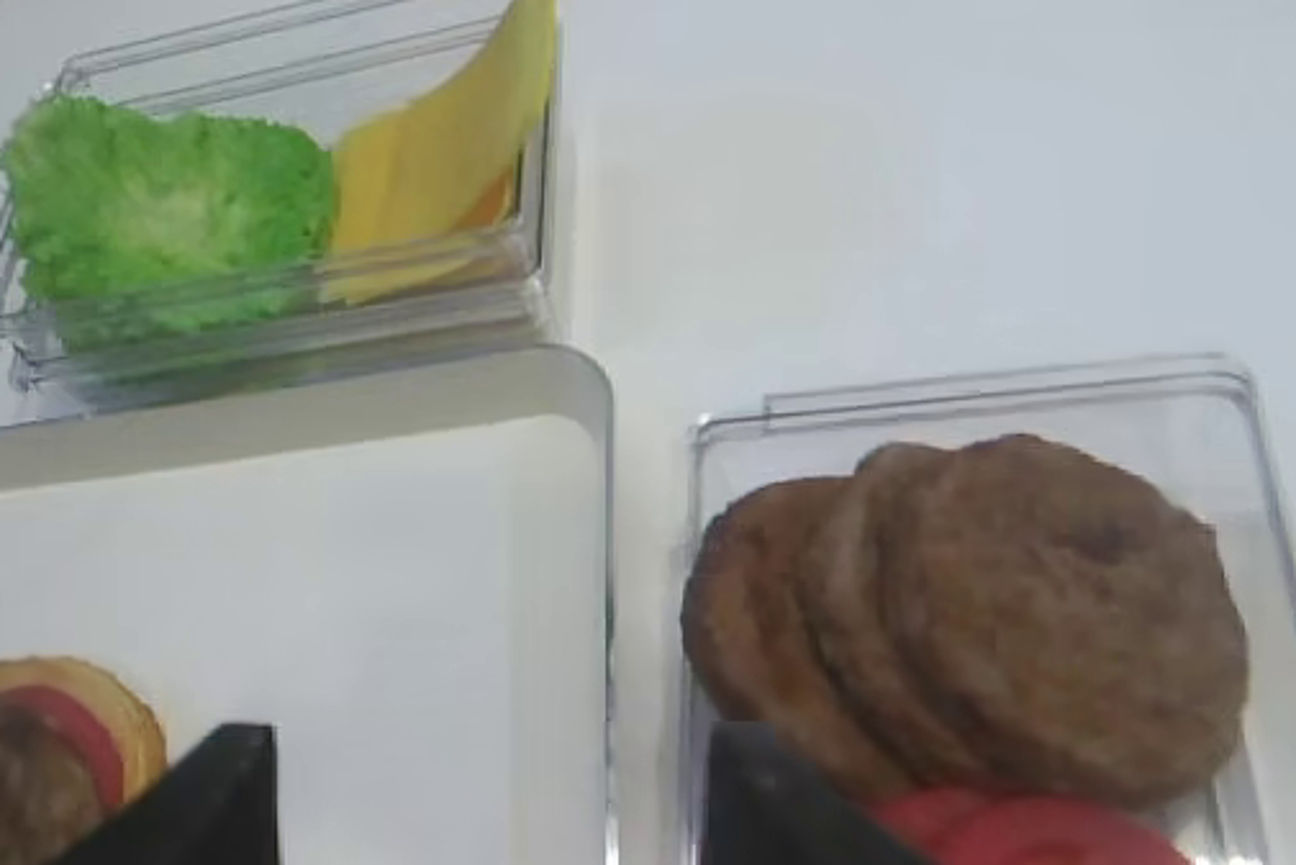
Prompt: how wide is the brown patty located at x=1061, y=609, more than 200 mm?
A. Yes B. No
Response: B

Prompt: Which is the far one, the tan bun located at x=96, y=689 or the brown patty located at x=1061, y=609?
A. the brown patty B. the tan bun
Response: B

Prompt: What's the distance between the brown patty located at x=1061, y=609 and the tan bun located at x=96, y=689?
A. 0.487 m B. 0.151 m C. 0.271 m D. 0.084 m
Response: C

